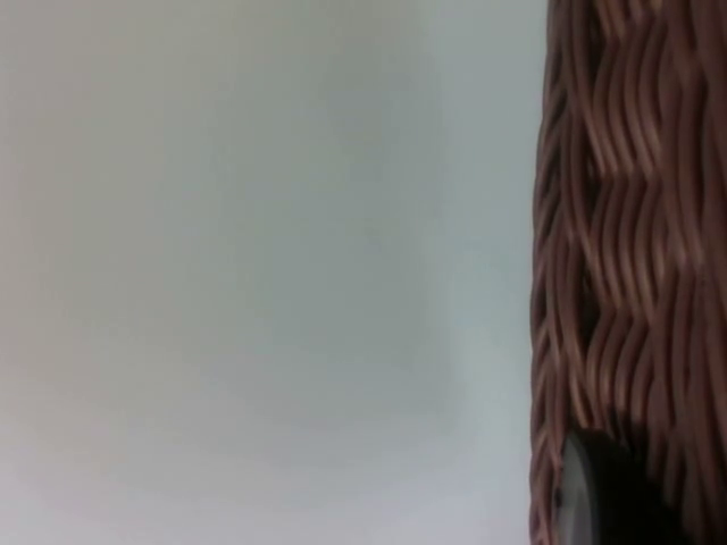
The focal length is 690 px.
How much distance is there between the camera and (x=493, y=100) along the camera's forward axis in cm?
42.7

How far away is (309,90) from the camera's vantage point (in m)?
0.393

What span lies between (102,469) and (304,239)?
0.509 feet

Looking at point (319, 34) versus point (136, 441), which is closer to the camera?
point (136, 441)

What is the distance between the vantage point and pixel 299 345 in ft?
1.241

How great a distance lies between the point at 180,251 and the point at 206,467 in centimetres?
11.2

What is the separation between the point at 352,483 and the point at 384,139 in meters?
0.195

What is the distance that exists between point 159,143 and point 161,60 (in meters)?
0.045

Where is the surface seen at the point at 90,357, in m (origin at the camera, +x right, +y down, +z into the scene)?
(-0.137, 0.036, 0.346)

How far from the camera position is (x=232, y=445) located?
363 mm

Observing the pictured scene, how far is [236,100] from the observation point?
1.248 ft

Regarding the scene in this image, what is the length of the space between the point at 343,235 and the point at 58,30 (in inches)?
7.06

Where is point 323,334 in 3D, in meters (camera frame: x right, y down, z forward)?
(-0.025, 0.027, 0.383)

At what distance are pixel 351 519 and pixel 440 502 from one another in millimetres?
52

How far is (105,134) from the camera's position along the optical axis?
1.177ft

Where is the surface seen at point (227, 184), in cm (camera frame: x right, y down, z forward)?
(-7.5, -5.4, 37.5)

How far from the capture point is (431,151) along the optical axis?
0.412 metres

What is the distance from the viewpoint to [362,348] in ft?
1.275

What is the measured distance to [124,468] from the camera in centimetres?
34.7

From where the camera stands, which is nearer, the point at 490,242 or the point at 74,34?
the point at 74,34

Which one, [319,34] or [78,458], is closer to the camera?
[78,458]
